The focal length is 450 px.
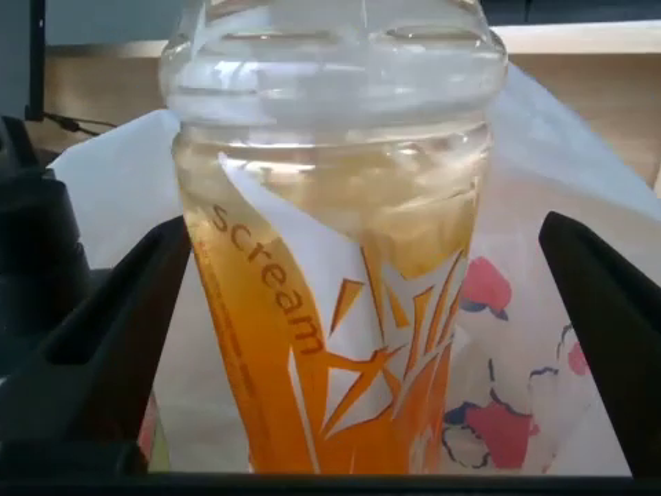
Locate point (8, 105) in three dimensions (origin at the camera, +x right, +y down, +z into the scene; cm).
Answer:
(-33.9, -15.0, 47.7)

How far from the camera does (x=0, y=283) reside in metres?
0.102

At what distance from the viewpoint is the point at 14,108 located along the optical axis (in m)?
0.470

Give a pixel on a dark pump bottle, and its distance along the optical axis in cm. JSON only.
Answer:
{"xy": [0, 262], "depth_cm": 10.1}

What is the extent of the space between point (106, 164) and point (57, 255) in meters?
0.087

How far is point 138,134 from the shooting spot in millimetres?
191

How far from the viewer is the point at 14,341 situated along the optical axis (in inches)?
4.24

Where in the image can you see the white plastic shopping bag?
(585,179)

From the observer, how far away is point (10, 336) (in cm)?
10.7

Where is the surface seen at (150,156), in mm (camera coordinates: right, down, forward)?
(-78, -40, 197)

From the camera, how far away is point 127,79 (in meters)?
0.654

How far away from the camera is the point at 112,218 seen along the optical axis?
0.189 m

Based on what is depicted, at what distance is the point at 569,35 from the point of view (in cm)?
30.1
